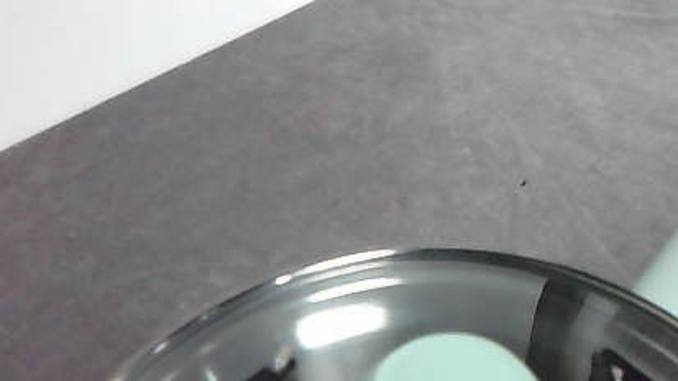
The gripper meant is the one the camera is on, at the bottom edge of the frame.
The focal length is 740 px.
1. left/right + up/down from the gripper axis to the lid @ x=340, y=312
Left: 1.1 in; down: 0.8 in
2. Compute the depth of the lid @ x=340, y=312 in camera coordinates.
Approx. 7.3 in
